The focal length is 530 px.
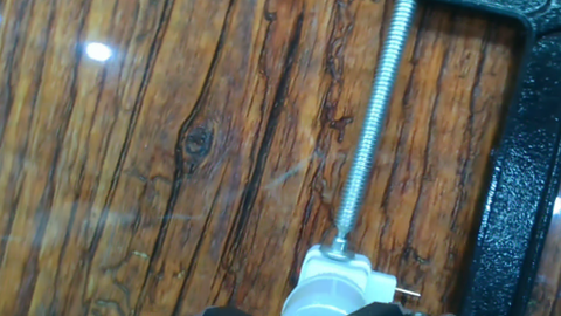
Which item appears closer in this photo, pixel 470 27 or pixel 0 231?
pixel 470 27

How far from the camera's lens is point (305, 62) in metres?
0.367

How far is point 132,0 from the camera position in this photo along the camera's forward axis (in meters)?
0.385

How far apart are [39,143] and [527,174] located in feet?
1.120

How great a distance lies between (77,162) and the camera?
394 millimetres

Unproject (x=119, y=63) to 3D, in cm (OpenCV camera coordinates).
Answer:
(-11.4, -6.7, 38.7)

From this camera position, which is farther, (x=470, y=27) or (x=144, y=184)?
(x=144, y=184)

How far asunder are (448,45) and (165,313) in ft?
0.897

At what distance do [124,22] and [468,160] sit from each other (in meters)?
0.259

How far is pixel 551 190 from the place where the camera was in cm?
33.1

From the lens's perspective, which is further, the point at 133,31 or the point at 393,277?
the point at 133,31

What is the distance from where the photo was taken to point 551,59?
1.080 ft

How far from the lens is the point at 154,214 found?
38.6 cm

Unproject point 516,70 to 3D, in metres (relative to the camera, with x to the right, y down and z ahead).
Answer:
(0.154, -0.057, 0.338)

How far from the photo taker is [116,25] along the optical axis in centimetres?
38.7

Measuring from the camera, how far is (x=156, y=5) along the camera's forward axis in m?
0.382

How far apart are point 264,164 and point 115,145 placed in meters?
0.109

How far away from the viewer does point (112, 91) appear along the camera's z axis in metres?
0.388

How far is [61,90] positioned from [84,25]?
0.050 meters

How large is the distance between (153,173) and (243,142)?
6.9 centimetres

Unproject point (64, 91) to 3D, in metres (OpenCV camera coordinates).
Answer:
(-0.155, -0.048, 0.394)
